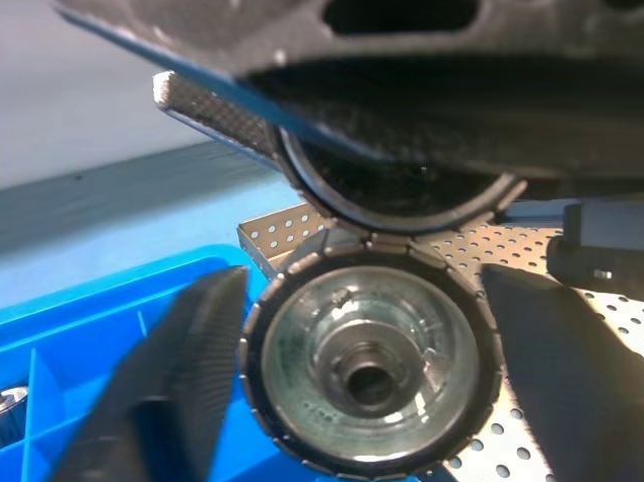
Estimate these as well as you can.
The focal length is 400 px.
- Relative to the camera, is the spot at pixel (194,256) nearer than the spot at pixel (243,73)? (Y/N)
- N
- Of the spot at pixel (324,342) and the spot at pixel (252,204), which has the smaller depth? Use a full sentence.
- Between the spot at pixel (324,342) and the spot at pixel (252,204), the lens is nearest to the spot at pixel (324,342).
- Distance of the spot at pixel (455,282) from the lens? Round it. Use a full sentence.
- Looking through the camera, the spot at pixel (455,282) is about 8 cm away.
